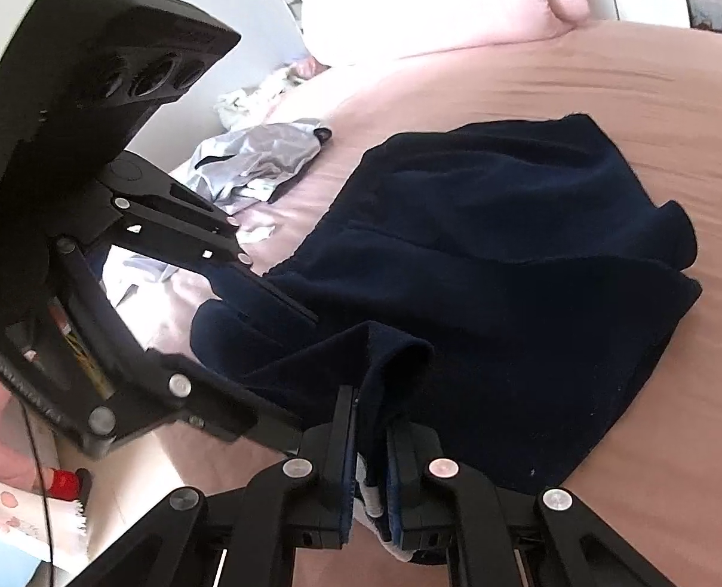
Operator: What distance separates the surface at (623, 155) from the camera?
Robot: about 24.3 cm
Operator: How far does the camera sit from the surface at (79, 292)?
Robot: about 8.5 cm
Operator: What's the camera depth reading for the surface at (580, 69)?
Robot: about 42.8 cm
Operator: Verify: the surface at (579, 33) has smaller depth from the camera than the surface at (441, 207).
Robot: no
Operator: How far is the surface at (79, 292) to the surface at (580, 69)?
Robot: about 65.6 cm
Operator: Could you estimate how far the surface at (398, 311) is from the camera?
Robot: about 20.3 cm
